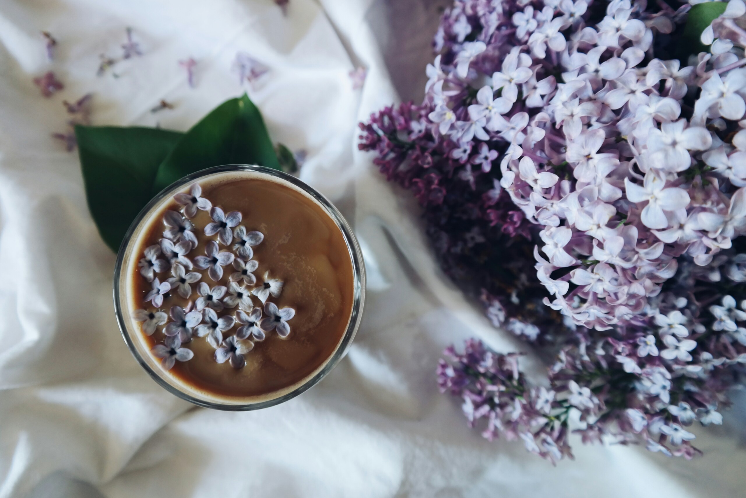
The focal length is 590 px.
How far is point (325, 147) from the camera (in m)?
0.242
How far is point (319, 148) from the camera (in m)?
0.246
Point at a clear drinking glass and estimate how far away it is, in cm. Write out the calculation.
Pixel: (143, 346)
Edge pixels: (114, 307), (365, 281)
Span in the image = sqrt((365 - 114)^2 + (307 - 281)^2) = 252 px
Physical span: about 8.5 cm
Depth = focal length * physical span / span in the image = 590 * 8.5 / 252 = 19.9 cm
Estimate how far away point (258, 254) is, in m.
0.189
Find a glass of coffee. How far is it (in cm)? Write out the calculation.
Pixel: (239, 287)
Edge pixels: (116, 310), (362, 265)
Span in the image = sqrt((362 - 116)^2 + (310 - 265)^2) = 250 px
Physical span: about 8.2 cm
Depth = focal length * physical span / span in the image = 590 * 8.2 / 250 = 19.4 cm
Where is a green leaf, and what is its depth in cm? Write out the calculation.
Pixel: (220, 143)
Edge pixels: (156, 177), (263, 123)
Span in the image = sqrt((263 - 156)^2 + (177 - 123)^2) = 120 px
Physical span: about 4.7 cm
Depth = focal length * physical span / span in the image = 590 * 4.7 / 120 = 23.1 cm
